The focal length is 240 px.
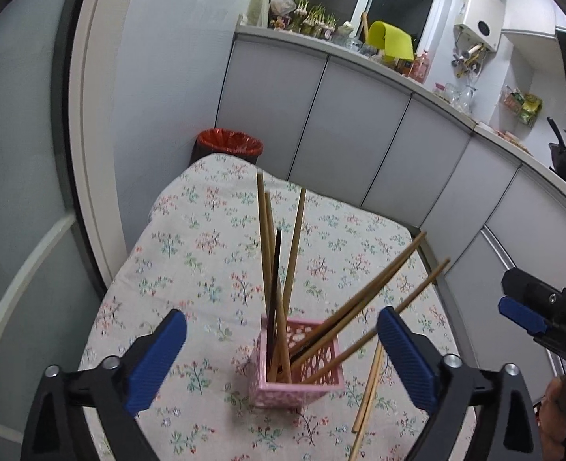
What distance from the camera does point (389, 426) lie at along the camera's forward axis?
0.226 metres

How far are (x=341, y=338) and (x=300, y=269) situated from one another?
0.470ft

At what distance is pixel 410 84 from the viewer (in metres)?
0.814

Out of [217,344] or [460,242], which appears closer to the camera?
[217,344]

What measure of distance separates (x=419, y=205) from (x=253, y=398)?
1293 mm

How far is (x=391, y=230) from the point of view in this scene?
625mm

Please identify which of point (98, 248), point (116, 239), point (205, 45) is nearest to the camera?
point (98, 248)

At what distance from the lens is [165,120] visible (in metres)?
0.577

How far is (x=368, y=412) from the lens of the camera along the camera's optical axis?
23.8 centimetres

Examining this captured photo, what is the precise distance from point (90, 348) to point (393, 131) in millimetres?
1232

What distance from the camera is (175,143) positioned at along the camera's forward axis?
27.34 inches

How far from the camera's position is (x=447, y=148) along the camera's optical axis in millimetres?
974

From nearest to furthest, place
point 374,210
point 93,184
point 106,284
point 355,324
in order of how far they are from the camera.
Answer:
point 93,184, point 106,284, point 355,324, point 374,210

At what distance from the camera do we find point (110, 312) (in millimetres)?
249

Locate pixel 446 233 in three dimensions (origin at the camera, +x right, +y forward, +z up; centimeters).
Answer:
(82.1, 102.0, -0.3)

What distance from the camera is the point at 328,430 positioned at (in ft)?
0.712

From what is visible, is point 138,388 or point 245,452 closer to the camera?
point 138,388

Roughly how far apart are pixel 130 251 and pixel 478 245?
1269 mm

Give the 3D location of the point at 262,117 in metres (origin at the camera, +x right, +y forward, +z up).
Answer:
(-0.091, 0.999, 0.504)

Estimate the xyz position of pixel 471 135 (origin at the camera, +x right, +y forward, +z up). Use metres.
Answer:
(0.961, 0.896, 0.506)

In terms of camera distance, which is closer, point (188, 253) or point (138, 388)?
point (138, 388)

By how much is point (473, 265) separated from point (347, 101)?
0.882 metres

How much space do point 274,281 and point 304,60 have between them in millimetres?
989
